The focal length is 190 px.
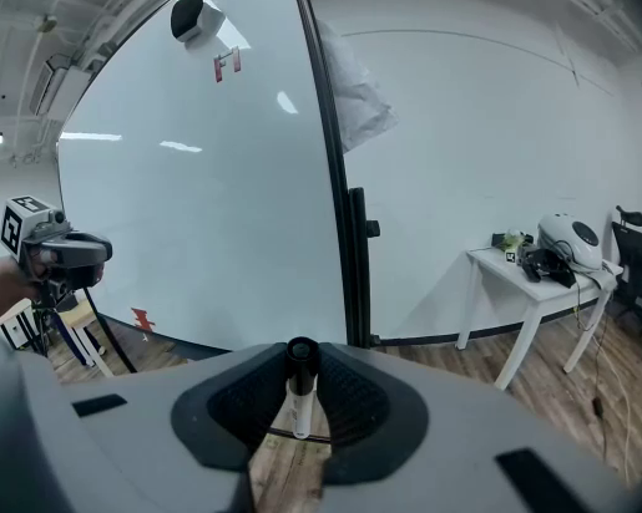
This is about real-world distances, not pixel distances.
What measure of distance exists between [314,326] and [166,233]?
1.185ft

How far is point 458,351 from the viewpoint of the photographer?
4.015ft

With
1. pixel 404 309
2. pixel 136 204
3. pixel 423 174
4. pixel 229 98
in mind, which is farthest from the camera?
pixel 404 309

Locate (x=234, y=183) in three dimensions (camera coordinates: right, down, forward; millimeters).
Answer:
(-135, -117, 269)

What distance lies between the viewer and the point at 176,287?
36.1 cm

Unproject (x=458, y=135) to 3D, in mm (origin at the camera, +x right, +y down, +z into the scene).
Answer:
(844, -721, 900)

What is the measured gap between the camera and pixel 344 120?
0.241 m

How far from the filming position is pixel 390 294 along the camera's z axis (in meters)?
1.248

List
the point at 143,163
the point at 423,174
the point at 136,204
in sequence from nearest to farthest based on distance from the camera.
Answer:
the point at 143,163 → the point at 136,204 → the point at 423,174

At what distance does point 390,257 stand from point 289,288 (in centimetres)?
98.8

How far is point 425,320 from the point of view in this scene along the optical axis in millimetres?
1291

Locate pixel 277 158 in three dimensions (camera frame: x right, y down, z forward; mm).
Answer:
(-61, -143, 250)

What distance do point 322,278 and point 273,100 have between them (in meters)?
0.283

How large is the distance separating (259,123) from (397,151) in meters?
1.004

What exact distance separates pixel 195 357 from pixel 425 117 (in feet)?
5.016

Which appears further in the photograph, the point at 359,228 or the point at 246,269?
the point at 246,269

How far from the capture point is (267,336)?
14.19 inches

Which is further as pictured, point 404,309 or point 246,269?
point 404,309

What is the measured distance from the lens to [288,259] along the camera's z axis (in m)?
0.299

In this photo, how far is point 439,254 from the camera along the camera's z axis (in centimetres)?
113.5

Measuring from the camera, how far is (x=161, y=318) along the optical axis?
1.354 ft

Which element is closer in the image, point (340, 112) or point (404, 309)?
point (340, 112)

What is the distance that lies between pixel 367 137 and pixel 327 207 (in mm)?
123
